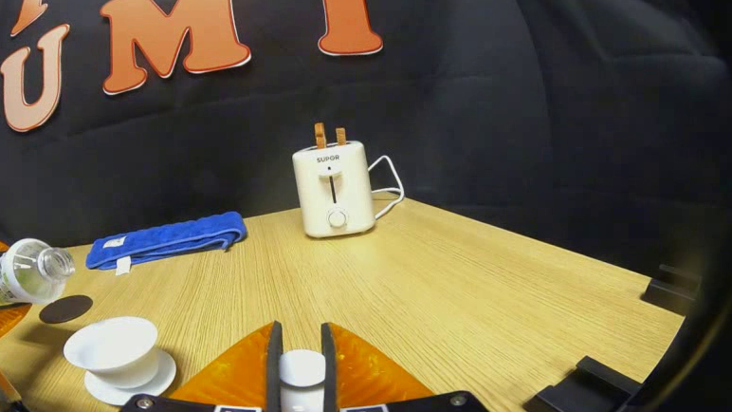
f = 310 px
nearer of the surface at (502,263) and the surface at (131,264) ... the surface at (502,263)
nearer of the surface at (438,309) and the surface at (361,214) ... the surface at (438,309)
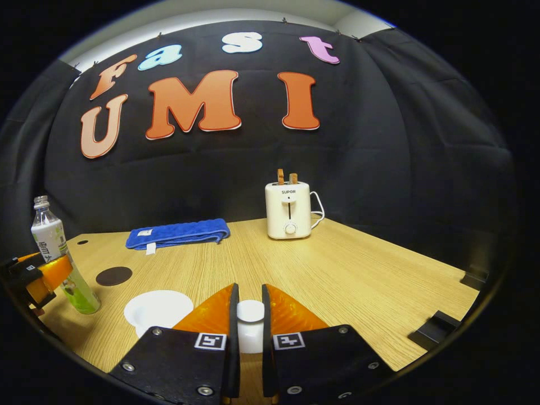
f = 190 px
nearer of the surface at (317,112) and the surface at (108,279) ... the surface at (108,279)
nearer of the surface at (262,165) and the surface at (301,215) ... the surface at (301,215)
